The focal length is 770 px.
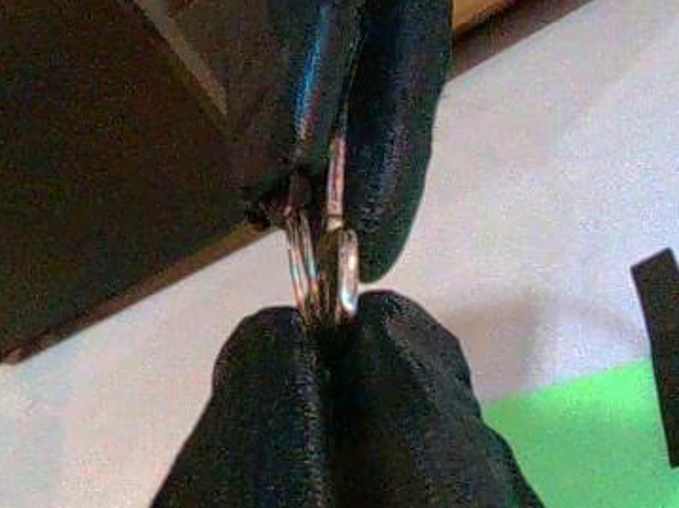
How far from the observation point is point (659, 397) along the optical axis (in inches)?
10.53

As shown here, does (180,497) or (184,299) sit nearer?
(180,497)

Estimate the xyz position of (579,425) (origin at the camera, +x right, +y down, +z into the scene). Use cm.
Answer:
(8.3, 6.0, 27.8)

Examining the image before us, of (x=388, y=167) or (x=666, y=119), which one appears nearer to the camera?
(x=388, y=167)

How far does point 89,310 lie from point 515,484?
30.25 inches

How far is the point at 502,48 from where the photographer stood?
2.210 feet

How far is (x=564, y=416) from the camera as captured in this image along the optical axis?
11.25 inches

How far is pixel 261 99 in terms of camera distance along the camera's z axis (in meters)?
0.095

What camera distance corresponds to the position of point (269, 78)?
0.096m

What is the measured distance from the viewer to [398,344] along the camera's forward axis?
0.262 ft

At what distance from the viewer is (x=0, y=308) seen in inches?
31.83

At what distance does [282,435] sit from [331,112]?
4.4 centimetres

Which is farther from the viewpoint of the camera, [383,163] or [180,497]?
[383,163]

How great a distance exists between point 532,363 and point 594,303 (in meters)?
0.038

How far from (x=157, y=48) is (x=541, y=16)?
32.7cm

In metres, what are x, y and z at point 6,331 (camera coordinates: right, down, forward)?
(-0.372, 0.086, 0.822)

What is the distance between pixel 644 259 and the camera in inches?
13.15
